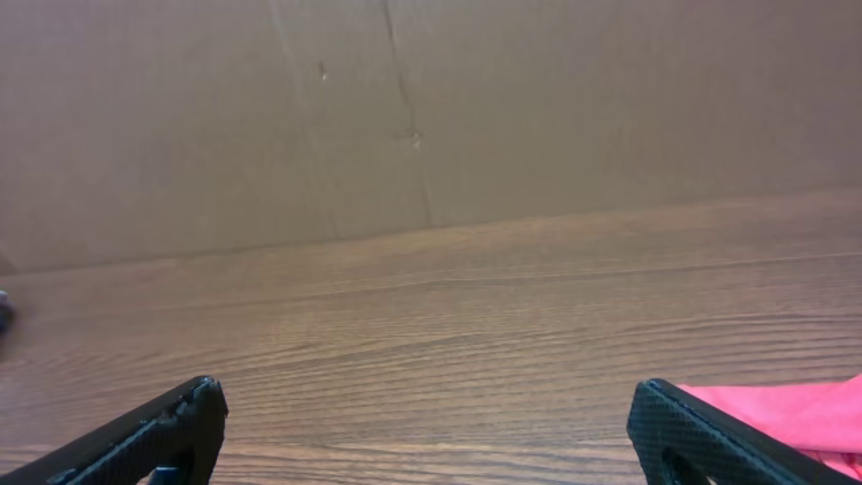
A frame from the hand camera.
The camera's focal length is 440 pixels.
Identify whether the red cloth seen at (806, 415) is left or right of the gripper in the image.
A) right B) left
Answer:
A
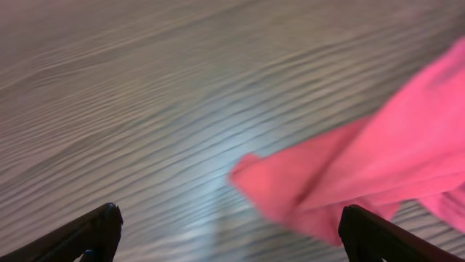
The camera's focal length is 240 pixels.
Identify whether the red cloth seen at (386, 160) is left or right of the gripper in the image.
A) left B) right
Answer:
B
